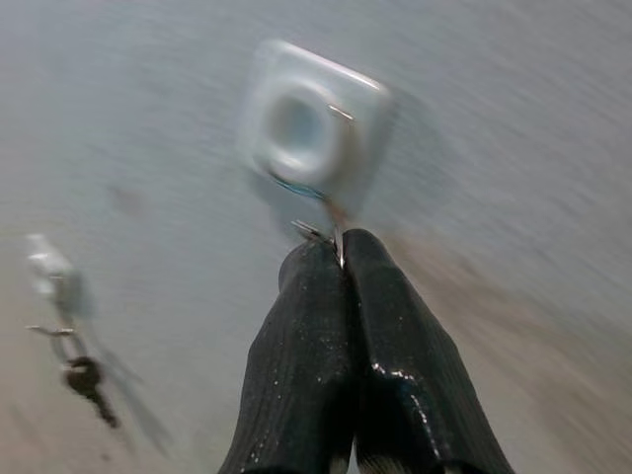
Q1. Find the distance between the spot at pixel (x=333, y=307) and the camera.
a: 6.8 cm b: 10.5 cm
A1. a

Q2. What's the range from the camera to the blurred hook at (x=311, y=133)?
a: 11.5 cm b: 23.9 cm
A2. a

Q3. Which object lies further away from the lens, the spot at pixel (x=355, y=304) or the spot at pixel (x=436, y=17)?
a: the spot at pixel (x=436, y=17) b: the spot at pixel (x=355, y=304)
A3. a

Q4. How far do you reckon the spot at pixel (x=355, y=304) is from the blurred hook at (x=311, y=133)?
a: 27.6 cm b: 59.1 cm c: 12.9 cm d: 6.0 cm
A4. d

